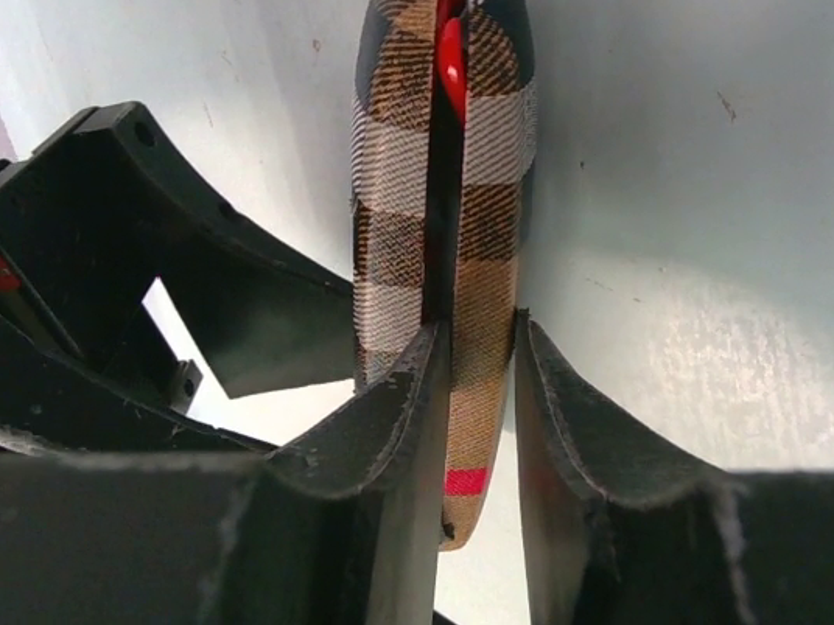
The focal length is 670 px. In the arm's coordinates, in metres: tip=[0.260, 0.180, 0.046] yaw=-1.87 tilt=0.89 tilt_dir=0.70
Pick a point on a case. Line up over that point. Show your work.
Case: pixel (492, 240)
Going straight down, the gripper lands at: (585, 277)
Error right in the image ~ 0.008 m, ignoring height (the point only appears left of the landing spot because of the viewpoint)
Error up in the image ~ 0.026 m
Image right, in the arm's axes = (cos(yaw), sin(yaw)) = (cos(-1.87), sin(-1.87)) = (-0.295, -0.956)
Image up, in the arm's axes = (-sin(yaw), cos(yaw)) = (0.956, -0.295)
Move = error right * image right + error up * image up = 0.008 * (-0.295, -0.956) + 0.026 * (0.956, -0.295) = (0.022, -0.015) m
Goal = tip + move = (0.260, 0.180) + (0.022, -0.015) = (0.282, 0.165) m
Distance to move = sqrt(0.022**2 + (-0.015)**2) = 0.027 m
Lined up before moving (within 0.02 m)? 0.027 >= 0.02, so no
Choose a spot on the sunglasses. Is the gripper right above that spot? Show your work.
Sunglasses: pixel (450, 56)
Going straight down, the gripper lands at: (585, 277)
Error right in the image ~ 0.000 m
Error up in the image ~ 0.061 m
Image right, in the arm's axes = (cos(yaw), sin(yaw)) = (cos(-1.87), sin(-1.87)) = (-0.295, -0.956)
Image up, in the arm's axes = (-sin(yaw), cos(yaw)) = (0.956, -0.295)
Move = error right * image right + error up * image up = 0.000 * (-0.295, -0.956) + 0.061 * (0.956, -0.295) = (0.058, -0.018) m
Goal = tip + move = (0.260, 0.180) + (0.058, -0.018) = (0.318, 0.162) m
Distance to move = sqrt(0.058**2 + (-0.018)**2) = 0.061 m
Lined up (within 0.02 m)? 0.061 >= 0.02, so no
